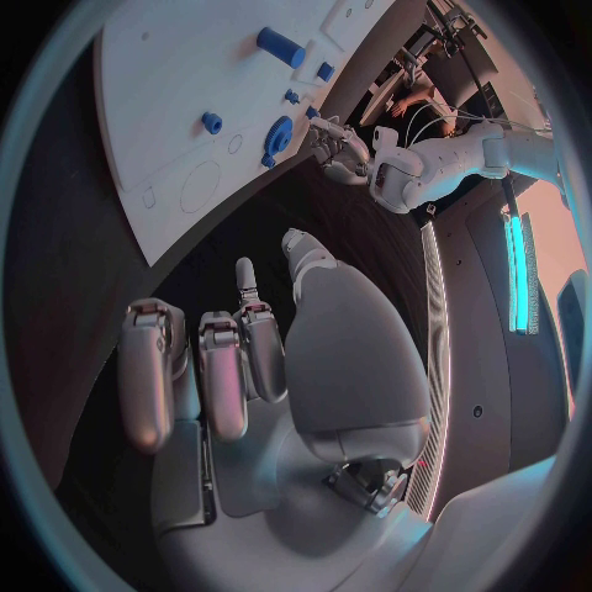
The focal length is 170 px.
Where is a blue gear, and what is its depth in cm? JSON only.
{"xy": [278, 138], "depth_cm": 22.5}
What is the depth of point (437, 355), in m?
1.559
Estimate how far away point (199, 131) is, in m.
0.114
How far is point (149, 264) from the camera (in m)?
0.171
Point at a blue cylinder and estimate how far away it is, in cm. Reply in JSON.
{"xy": [212, 122], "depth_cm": 9.8}
